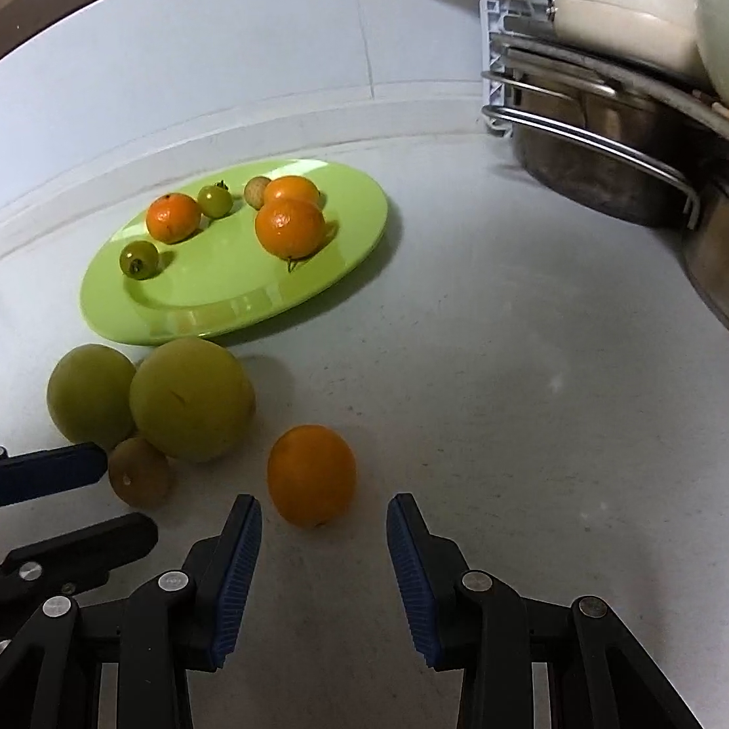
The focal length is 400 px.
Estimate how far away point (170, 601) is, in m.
0.070
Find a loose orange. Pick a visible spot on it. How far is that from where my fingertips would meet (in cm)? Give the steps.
Where the fingertips would meet: pixel (327, 506), depth ≈ 12.9 cm
Loose orange: pixel (312, 474), depth ≈ 12.8 cm
Ahead = object depth - fingertip depth = 12.8 - 12.9 = -0.1 cm
Right of the fingertips ≈ -0.5 cm
Down from the fingertips ≈ -1.1 cm
Straight-line distance = sqrt(ahead^2 + right^2 + down^2) = sqrt((-0.1)^2 + (-0.5)^2 + (-1.1)^2) = 1.2 cm
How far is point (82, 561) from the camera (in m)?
0.099
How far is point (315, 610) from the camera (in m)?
0.125
